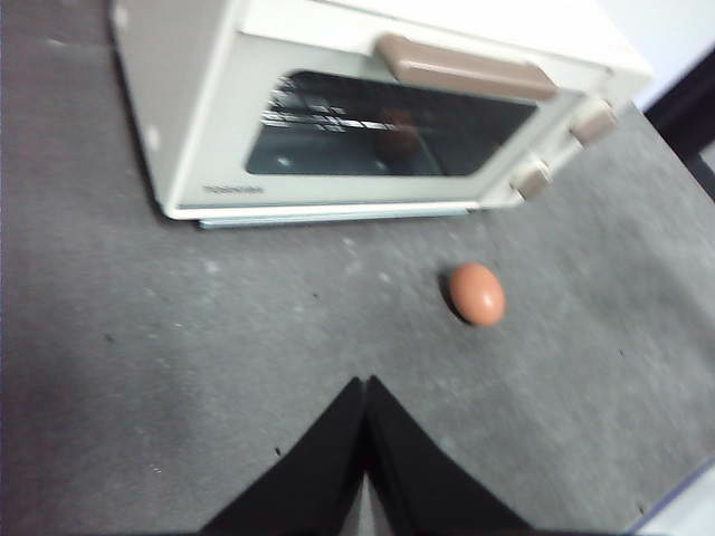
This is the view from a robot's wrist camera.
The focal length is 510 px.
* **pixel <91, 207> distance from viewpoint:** 34.8 cm
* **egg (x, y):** <478, 293>
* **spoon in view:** false
